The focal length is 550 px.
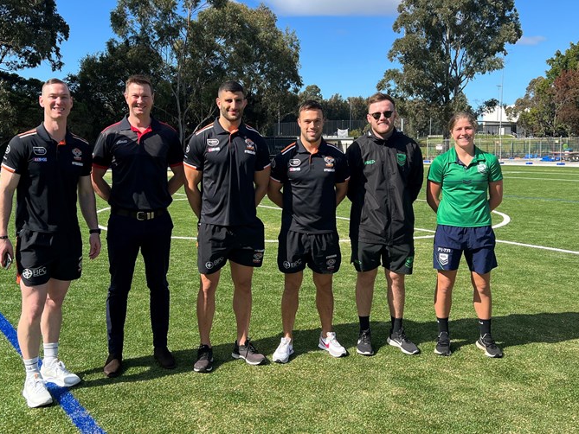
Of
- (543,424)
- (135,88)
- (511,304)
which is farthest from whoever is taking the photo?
(511,304)

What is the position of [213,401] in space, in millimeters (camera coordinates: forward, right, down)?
(3653, -498, 1212)

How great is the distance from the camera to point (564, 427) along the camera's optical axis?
10.7ft

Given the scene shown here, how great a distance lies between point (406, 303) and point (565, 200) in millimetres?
12080

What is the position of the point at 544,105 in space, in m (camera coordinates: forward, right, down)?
(66.81, 31.39, -13.68)

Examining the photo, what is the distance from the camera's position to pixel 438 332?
4886 mm

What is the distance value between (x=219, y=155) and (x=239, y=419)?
1.84 meters

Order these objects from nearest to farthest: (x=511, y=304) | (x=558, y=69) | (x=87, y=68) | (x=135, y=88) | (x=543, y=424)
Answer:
(x=543, y=424) → (x=135, y=88) → (x=511, y=304) → (x=87, y=68) → (x=558, y=69)

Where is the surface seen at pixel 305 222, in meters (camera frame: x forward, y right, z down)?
(4.32, 0.12, 0.04)

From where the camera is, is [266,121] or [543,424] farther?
[266,121]

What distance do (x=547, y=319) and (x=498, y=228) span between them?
5.83 metres

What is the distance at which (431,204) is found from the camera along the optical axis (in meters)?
4.76

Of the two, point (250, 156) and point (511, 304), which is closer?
point (250, 156)

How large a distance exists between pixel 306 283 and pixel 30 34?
3646 cm

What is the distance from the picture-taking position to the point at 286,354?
14.2 feet

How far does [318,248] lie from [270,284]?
256 centimetres

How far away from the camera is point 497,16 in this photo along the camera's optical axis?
4689cm

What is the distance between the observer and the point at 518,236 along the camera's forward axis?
1001 centimetres

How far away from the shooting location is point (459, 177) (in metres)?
4.42

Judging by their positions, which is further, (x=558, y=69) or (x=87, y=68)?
(x=558, y=69)

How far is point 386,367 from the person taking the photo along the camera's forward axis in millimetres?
4199

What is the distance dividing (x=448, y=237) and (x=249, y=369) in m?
1.91

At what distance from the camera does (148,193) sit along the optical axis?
402cm
